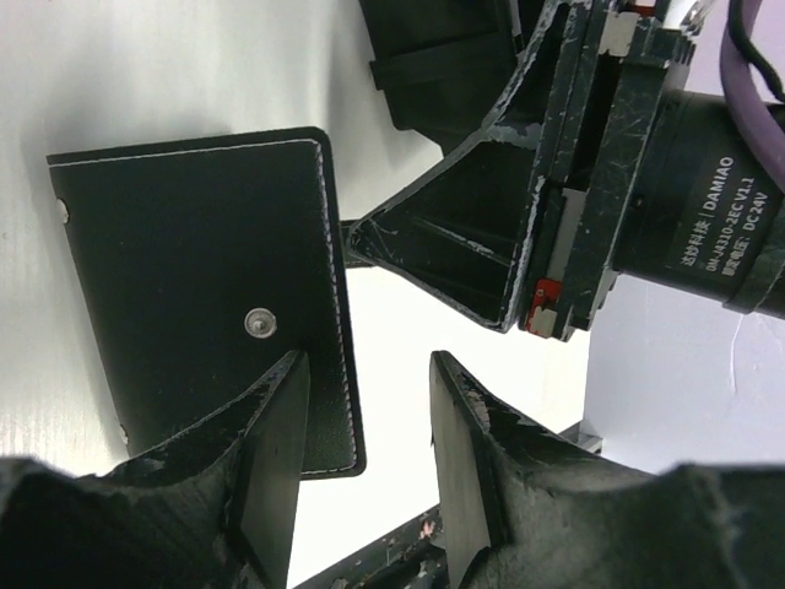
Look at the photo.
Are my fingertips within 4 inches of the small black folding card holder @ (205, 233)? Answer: Yep
